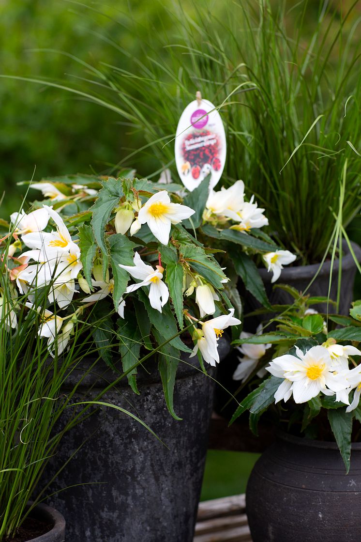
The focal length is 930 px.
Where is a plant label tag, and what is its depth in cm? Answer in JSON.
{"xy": [200, 144], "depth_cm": 100.2}
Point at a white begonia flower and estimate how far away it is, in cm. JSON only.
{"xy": [307, 374], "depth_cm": 85.1}
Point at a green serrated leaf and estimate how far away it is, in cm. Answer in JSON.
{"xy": [104, 213], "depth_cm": 81.1}
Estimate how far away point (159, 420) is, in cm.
88.7
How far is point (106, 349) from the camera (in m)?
0.829
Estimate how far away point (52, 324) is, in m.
0.820
